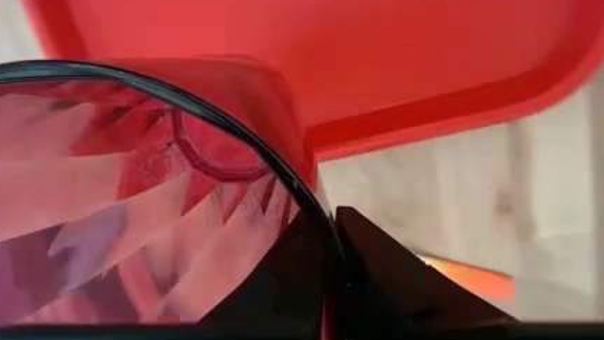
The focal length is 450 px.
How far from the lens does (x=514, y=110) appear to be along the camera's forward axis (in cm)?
26.7

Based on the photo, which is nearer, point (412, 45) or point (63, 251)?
point (63, 251)

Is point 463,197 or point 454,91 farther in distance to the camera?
point 463,197

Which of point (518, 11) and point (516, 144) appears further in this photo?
point (516, 144)

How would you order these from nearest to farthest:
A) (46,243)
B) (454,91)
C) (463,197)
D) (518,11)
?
(46,243) → (518,11) → (454,91) → (463,197)

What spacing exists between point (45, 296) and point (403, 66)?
9.25 inches

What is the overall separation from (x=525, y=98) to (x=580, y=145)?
56 mm

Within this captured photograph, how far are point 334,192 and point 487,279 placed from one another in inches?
5.04

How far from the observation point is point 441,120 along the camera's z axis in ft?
0.920

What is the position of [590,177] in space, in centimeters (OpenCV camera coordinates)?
(18.5, 0.5, 29.1)

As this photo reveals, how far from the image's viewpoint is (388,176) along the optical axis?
1.047 feet

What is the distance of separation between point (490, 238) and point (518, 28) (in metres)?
0.144

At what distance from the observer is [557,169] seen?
0.294m

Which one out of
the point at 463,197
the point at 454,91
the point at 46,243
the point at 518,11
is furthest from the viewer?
the point at 463,197

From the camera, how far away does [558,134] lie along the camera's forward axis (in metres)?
0.285

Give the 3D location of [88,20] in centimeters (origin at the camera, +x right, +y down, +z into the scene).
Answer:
(-15.6, -10.9, 32.1)

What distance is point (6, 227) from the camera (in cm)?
12.6

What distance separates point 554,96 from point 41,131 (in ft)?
0.848

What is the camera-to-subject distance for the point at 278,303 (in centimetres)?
6.2

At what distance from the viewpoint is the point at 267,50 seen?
30.3cm

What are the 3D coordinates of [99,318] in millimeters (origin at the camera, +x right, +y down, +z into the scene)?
(-60, 44, 136)

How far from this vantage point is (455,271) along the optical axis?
0.336 m

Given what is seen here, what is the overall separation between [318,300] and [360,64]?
0.249 m
